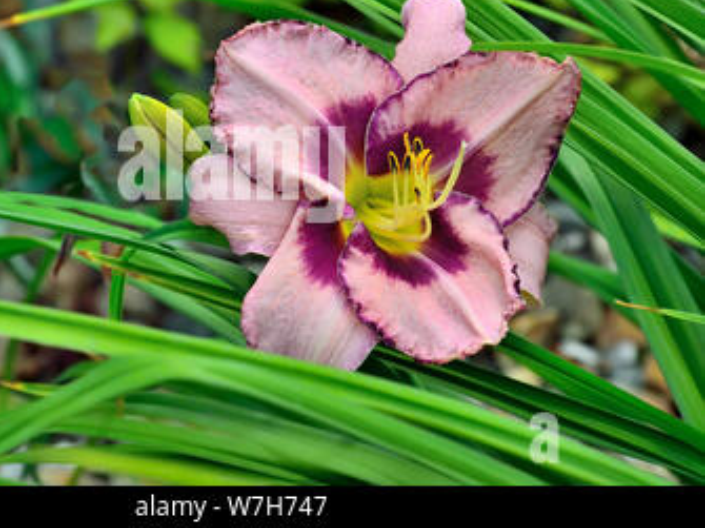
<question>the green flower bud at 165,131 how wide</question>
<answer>0.015 meters</answer>
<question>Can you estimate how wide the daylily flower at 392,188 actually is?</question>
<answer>0.129 meters</answer>
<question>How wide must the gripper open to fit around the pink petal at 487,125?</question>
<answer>0.056 meters</answer>
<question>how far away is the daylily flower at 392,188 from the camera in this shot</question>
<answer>0.541 meters</answer>
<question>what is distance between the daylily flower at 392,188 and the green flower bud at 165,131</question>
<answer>0.078 meters</answer>
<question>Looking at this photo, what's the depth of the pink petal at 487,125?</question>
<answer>0.526 meters</answer>
